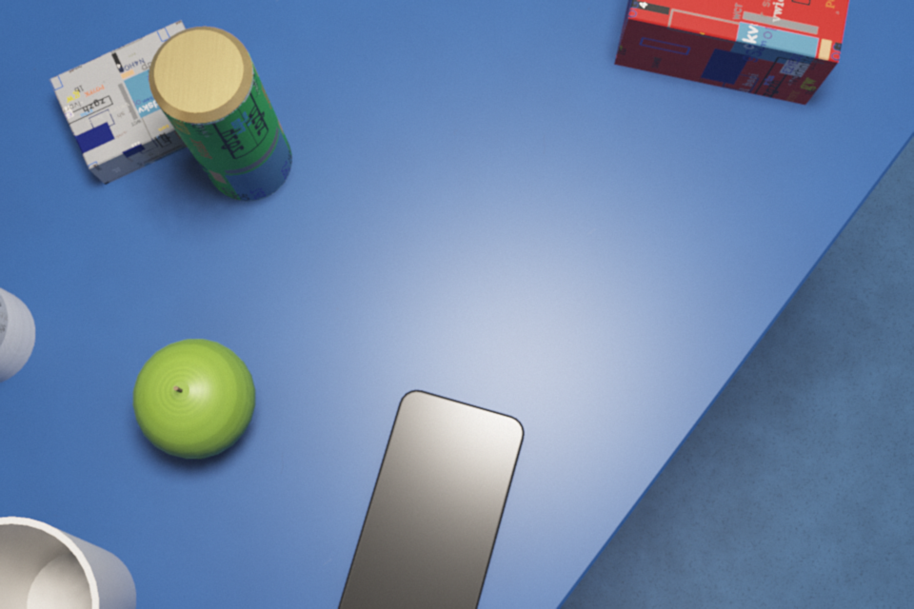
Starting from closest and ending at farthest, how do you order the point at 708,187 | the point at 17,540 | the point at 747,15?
the point at 17,540, the point at 747,15, the point at 708,187

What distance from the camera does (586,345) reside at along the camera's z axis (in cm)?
64.6

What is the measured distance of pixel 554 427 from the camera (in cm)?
63.5

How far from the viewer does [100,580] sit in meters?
0.53

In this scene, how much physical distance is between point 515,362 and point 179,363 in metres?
0.20

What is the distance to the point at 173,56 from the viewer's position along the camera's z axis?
0.54 meters

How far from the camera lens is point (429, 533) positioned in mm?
615

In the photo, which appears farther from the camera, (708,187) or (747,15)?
(708,187)

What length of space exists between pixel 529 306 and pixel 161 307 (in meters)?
0.22

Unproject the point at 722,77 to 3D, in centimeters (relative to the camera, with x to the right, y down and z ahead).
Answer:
(16.5, -14.1, 66.7)

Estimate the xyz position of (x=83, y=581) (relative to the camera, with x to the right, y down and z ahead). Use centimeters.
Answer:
(-21.4, 15.9, 61.5)

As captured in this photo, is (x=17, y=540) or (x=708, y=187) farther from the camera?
(x=708, y=187)

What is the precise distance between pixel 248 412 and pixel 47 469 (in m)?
0.13

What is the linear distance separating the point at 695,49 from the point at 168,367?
1.171 ft

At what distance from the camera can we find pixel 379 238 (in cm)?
66.1

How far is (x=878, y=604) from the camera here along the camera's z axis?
1320 mm

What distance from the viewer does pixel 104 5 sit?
27.45 inches
